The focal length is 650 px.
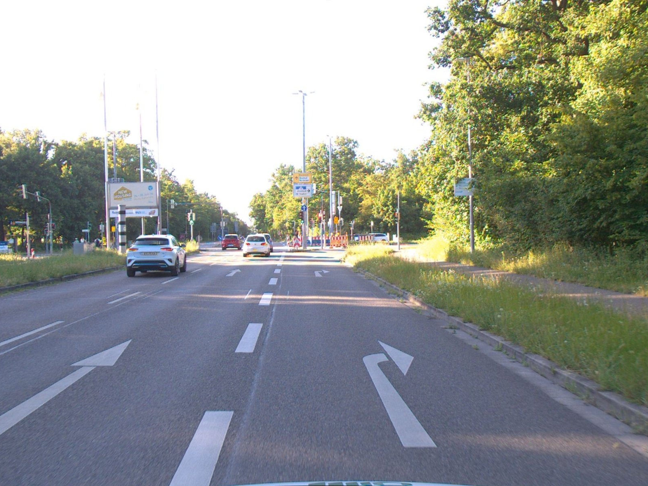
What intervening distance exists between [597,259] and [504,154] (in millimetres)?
9554

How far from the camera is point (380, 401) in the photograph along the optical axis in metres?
6.26

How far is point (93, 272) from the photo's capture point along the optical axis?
83.2ft

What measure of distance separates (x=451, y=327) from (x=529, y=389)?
4575 millimetres

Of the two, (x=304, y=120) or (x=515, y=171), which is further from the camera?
(x=304, y=120)

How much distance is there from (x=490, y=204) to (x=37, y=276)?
15.8m

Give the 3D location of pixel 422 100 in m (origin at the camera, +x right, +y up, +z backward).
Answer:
(5.20, 7.20, -34.63)

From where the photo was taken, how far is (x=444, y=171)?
32.5 meters

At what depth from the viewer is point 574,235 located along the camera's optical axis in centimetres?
2062

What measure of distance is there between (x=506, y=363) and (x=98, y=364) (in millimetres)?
5069

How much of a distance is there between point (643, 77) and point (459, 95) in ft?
35.1

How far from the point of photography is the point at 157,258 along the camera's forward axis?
23.0m

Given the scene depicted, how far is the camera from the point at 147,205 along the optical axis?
4169 centimetres

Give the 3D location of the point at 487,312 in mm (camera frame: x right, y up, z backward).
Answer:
(2618, -1064, -10451)

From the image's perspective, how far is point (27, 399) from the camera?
6320mm

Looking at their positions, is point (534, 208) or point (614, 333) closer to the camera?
point (614, 333)

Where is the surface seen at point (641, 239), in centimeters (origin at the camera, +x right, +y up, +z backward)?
(835, 8, -1716)

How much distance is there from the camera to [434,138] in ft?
117

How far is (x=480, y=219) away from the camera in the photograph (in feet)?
98.7

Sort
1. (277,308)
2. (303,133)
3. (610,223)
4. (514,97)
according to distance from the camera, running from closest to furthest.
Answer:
(277,308), (610,223), (514,97), (303,133)

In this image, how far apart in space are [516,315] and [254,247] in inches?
1406

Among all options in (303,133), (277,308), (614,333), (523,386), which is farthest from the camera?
(303,133)

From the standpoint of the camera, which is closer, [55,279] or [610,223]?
[610,223]
